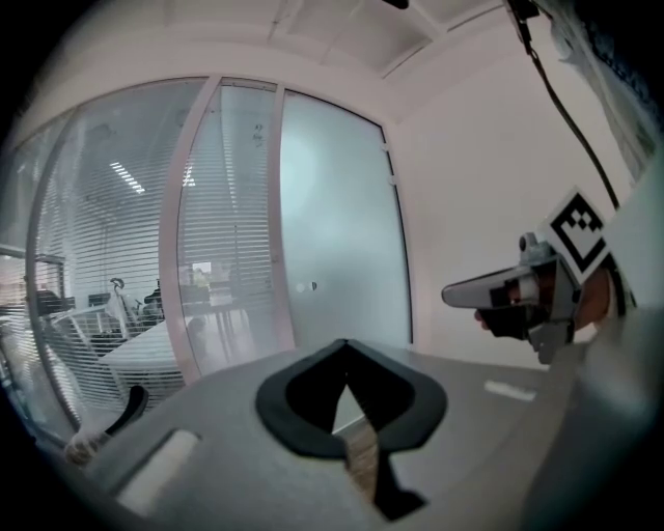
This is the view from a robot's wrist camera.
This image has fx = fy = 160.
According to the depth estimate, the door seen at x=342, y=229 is 818 mm from the camera.
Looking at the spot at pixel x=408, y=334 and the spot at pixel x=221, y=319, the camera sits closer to the spot at pixel x=221, y=319.
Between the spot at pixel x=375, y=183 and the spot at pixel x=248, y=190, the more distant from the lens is the spot at pixel x=375, y=183.
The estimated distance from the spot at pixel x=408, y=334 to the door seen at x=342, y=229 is 873 mm.
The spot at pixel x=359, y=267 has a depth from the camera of 850 mm.
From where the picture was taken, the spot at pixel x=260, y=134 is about 594 mm away.
